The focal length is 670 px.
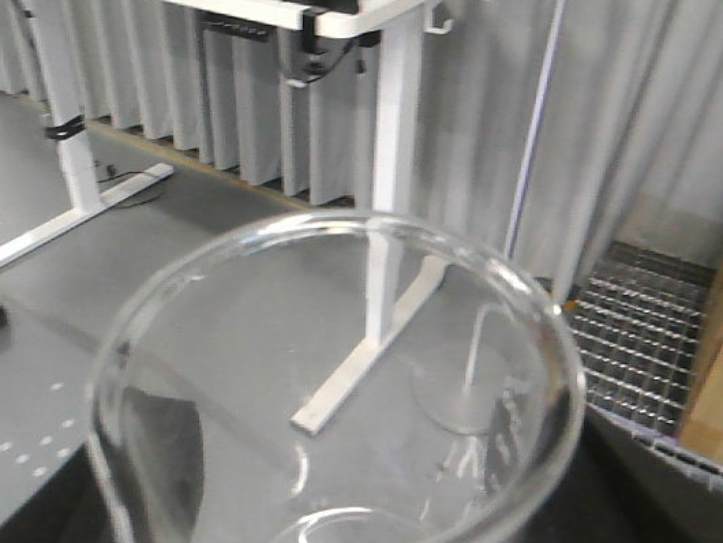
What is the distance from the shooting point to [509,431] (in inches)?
4.12

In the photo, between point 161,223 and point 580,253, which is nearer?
point 580,253

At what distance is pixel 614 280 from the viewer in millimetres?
1563

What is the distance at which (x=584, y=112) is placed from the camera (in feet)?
5.117

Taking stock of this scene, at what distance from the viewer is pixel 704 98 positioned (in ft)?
4.844

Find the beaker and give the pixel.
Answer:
(336,427)

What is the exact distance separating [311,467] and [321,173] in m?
1.911

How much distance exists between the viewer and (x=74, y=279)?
1.799 metres

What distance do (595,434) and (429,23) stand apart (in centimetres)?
116.5

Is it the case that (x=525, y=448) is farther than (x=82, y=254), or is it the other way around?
(x=82, y=254)

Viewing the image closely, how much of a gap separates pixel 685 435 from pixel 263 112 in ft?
4.707

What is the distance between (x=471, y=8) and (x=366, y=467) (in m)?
1.573

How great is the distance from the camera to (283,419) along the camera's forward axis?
1.194 meters

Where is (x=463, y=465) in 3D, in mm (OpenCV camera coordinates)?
(18, 34, 120)

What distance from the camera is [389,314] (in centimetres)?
125.2

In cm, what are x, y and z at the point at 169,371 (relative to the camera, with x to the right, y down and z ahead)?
(-3.2, 1.7, 11.2)

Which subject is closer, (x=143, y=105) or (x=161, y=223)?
(x=161, y=223)

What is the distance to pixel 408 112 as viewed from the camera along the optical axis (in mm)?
1277
